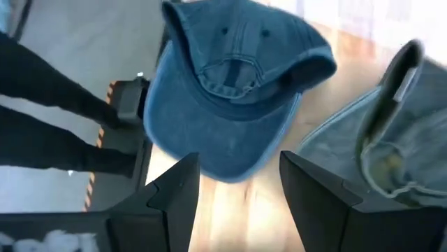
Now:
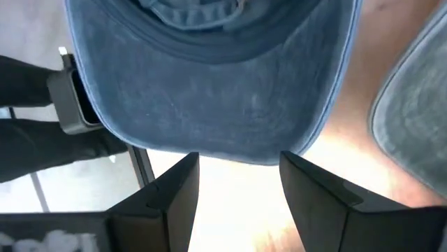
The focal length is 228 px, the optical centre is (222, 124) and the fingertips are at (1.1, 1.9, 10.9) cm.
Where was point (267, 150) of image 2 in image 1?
[228, 173]
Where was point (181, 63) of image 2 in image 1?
[201, 108]
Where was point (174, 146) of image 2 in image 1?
[174, 152]
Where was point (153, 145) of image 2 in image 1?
[163, 146]
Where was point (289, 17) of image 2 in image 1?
[264, 109]
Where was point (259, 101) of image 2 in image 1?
[234, 145]
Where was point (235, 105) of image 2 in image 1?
[220, 142]
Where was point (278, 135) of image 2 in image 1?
[237, 165]
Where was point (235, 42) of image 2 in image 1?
[233, 110]
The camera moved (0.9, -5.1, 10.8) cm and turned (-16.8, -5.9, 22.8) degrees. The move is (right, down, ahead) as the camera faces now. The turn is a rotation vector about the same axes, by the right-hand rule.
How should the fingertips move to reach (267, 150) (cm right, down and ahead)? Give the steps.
Match in image 1: (228, 173)
Lens distortion: small
Corrected for the turn = (228, 173) rotated by (16.8, 5.9, -22.8) degrees = (256, 96)
Disparity in y = 96 - 150 = -54 px
Pixels from centre = 96 - 124 = -28 px
Depth = (focal length · move down - pixels from centre · move ahead) / disparity = (228 · (-5.1) - (-28) · 10.8) / (-54) = (-1162.8 - (-302.4)) / (-54) = -860.4 / (-54) = 15.9 cm
Right of the camera = (x - centre x) · depth / focal length = (267 - 222) · 15.9 / 228 = 3.1 cm
Down from the camera = (y - centre y) · depth / focal length = (150 - 124) · 15.9 / 228 = 1.8 cm
Offset = (right, down, depth) - fingertips = (3.1, 1.8, 15.9) - (1.1, 1.9, 10.9) = (2.0, -0.1, 5.0) cm
If I closed now, would that point be between the fingertips? no
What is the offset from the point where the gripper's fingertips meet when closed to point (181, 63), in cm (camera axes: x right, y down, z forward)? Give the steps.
Match in image 1: (201, 108)
Lens distortion: small
Corrected for the turn = (201, 108) rotated by (16.8, 5.9, -22.8) degrees = (205, 45)
Disparity in x = 205 - 181 = 24 px
Pixels from centre = 205 - 222 = -17 px
Depth = (focal length · move right - pixels from centre · move ahead) / disparity = (228 · 0.9 - (-17) · 10.8) / 24 = (205.2 - (-183.6)) / 24 = 388.8 / 24 = 16.2 cm
Right of the camera = (x - centre x) · depth / focal length = (181 - 222) · 16.2 / 228 = -2.9 cm
Down from the camera = (y - centre y) · depth / focal length = (63 - 124) · 16.2 / 228 = -4.3 cm
Offset = (right, down, depth) - fingertips = (-2.9, -4.3, 16.2) - (1.1, 1.9, 10.9) = (-4.0, -6.2, 5.3) cm
If I closed now, would that point be between the fingertips? no
